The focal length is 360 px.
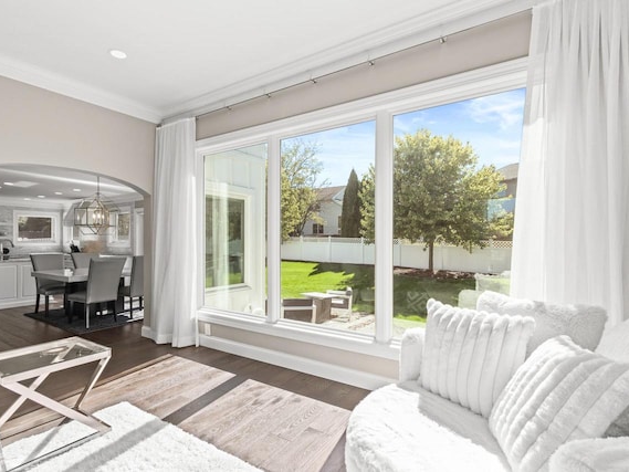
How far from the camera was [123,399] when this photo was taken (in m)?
2.65

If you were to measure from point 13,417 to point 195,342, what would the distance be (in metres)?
1.81

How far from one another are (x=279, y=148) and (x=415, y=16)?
5.37 ft

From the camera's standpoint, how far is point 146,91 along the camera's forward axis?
3813 millimetres

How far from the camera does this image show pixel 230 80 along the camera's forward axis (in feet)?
11.7

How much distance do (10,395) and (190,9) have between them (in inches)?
124

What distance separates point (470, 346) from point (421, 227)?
1.40 meters

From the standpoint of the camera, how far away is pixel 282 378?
3115 millimetres

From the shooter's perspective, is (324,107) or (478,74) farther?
(324,107)

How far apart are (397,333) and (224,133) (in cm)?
268

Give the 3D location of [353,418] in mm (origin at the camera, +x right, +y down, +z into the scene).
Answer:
(154, 731, 1463)

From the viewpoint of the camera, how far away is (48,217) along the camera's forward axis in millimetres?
10068

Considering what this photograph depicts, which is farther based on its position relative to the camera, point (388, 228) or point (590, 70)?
point (388, 228)

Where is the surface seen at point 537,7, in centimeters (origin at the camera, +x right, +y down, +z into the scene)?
(134, -138, 223)

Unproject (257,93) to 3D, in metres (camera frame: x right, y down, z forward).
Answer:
(-0.57, -1.41, 3.58)

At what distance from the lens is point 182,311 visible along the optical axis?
13.2 ft

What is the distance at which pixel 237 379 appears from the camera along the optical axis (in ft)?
10.1

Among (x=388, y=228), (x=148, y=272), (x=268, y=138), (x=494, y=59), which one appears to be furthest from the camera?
(x=148, y=272)

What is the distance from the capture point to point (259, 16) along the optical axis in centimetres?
258

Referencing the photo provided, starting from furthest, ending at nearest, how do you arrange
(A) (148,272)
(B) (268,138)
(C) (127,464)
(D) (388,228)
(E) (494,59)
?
(A) (148,272)
(B) (268,138)
(D) (388,228)
(E) (494,59)
(C) (127,464)

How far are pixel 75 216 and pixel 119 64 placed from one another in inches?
311

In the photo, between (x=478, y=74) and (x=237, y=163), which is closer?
(x=478, y=74)

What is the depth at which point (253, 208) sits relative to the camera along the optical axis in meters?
3.88
